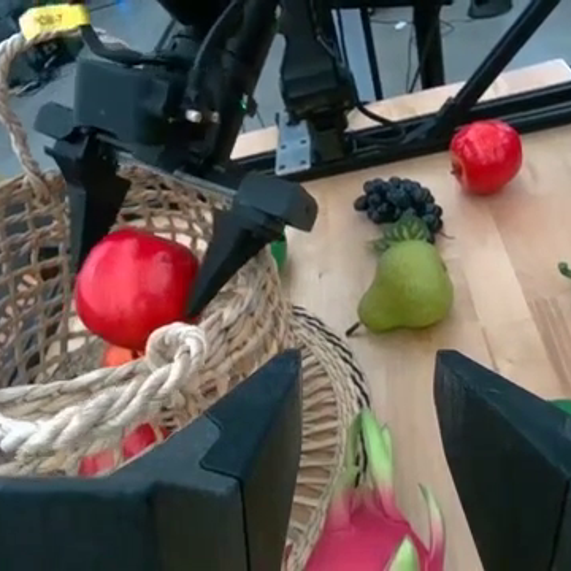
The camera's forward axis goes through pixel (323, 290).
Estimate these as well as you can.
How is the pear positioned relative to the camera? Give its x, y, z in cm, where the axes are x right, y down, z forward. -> (7.6, 0.5, 46.0)
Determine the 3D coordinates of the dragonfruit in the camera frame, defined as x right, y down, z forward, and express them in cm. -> (2.8, 14.7, 29.8)
